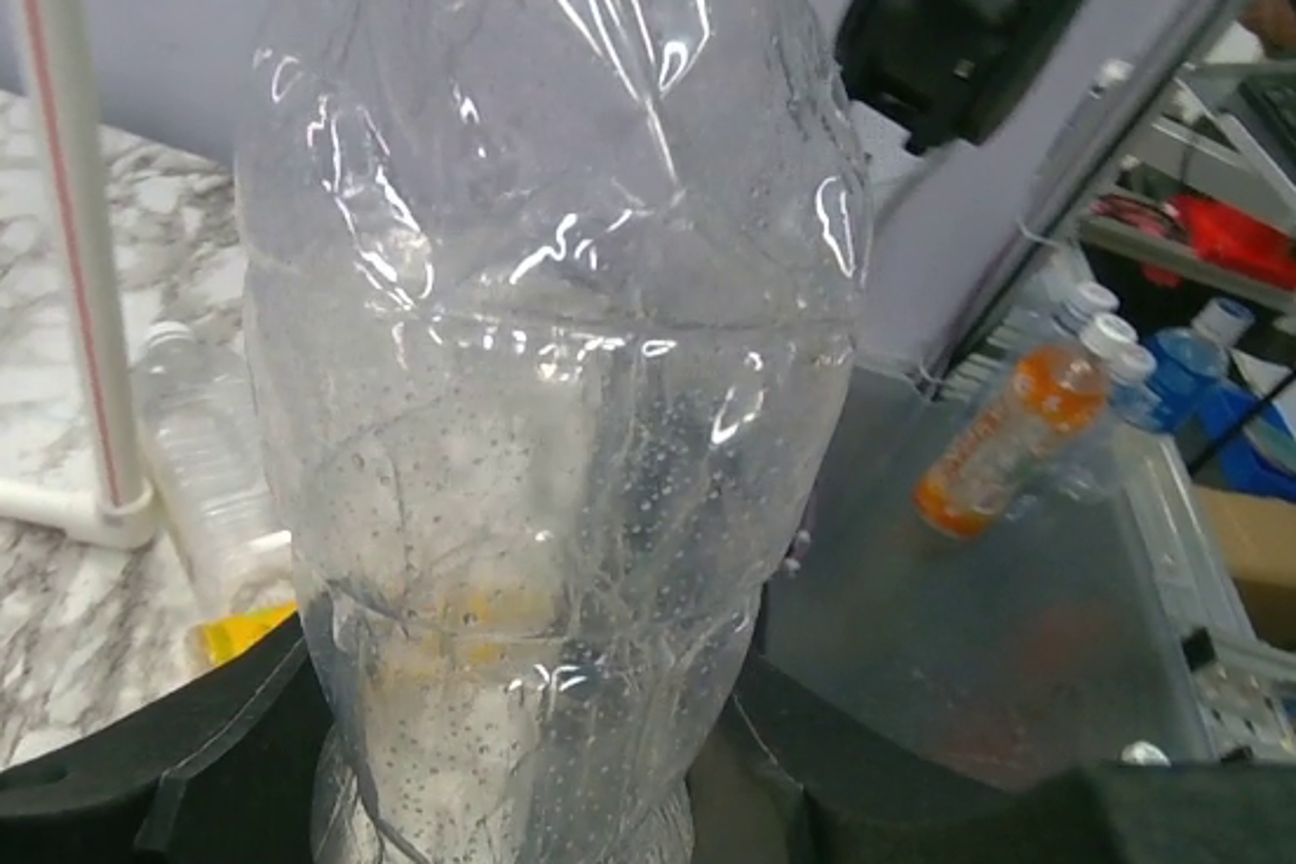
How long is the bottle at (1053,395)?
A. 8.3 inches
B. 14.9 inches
A
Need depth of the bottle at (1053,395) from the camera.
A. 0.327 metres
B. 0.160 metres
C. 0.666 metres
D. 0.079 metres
C
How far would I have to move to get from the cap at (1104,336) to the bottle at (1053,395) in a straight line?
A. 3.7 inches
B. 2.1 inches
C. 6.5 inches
B
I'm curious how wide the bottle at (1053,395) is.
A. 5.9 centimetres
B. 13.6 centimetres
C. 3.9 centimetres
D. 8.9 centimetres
A
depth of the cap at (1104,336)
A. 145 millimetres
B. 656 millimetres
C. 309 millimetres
B
